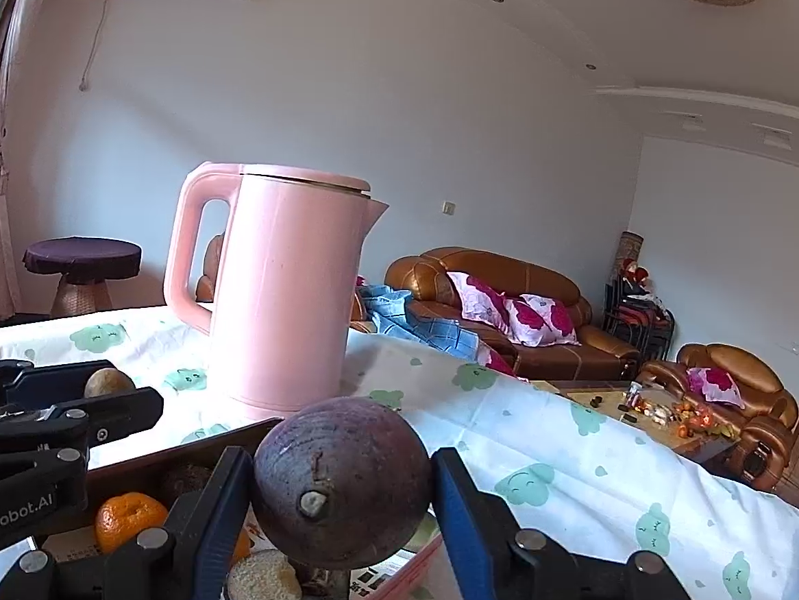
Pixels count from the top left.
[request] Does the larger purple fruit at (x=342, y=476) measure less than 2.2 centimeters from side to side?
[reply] no
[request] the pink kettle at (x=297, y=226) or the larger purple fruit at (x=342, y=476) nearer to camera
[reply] the larger purple fruit
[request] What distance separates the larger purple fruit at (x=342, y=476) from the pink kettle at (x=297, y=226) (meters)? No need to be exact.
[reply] 0.27 meters
